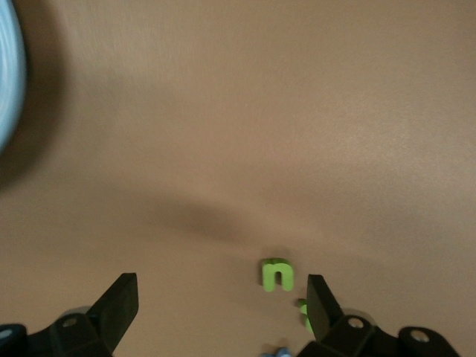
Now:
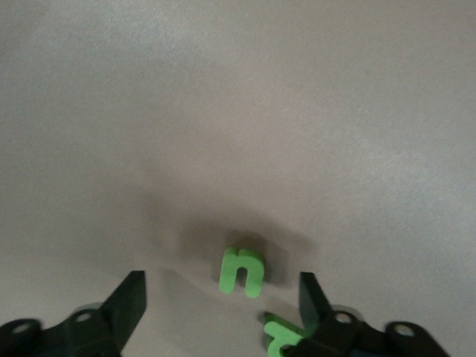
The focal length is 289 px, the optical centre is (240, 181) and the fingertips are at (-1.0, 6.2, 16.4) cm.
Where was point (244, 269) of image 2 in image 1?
[279, 272]
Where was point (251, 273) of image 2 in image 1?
[284, 274]
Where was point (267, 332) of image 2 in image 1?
[302, 312]
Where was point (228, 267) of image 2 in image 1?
[267, 273]
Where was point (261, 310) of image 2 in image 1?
[296, 298]
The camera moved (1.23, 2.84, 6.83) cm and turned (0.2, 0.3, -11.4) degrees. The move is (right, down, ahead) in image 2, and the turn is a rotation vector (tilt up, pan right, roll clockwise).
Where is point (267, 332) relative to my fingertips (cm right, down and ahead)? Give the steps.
In image 1: (302, 312)
Lens distortion: small
Corrected for the turn = (302, 312) rotated by (-0.2, -0.3, 11.4) degrees = (273, 323)
Disparity in y = 323 - 332 = -9 px, too small to triangulate
Estimated depth ≈ 16.1 cm
Right of the camera = (x - centre x) * depth / focal length = (267 - 240) * 16.1 / 289 = 1.5 cm
Down from the camera = (y - centre y) * depth / focal length = (332 - 181) * 16.1 / 289 = 8.4 cm
Offset = (right, down, depth) - fingertips = (1.5, 8.4, 16.1) - (-1.0, 6.2, 16.4) = (2.5, 2.2, -0.3) cm
Is that point where the fingertips would close? no
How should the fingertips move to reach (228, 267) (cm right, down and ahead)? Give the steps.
In image 1: (267, 273)
Lens distortion: small
Corrected for the turn = (267, 273) rotated by (-0.2, -0.3, 11.4) degrees = (247, 277)
Disparity in x = 247 - 228 = 19 px
Pixels from centre = 247 - 240 = 7 px
Depth = (focal length * move right - pixels from centre * move ahead) / disparity = (289 * 1.23 - 7 * 6.83) / 19 = (355.47 - 47.81) / 19 = 307.66 / 19 = 16.2 cm
Right of the camera = (x - centre x) * depth / focal length = (228 - 240) * 16.2 / 289 = -0.7 cm
Down from the camera = (y - centre y) * depth / focal length = (267 - 181) * 16.2 / 289 = 4.8 cm
Offset = (right, down, depth) - fingertips = (-0.7, 4.8, 16.2) - (-1.0, 6.2, 16.4) = (0.3, -1.4, -0.2) cm
Is that point where the fingertips would close? maybe
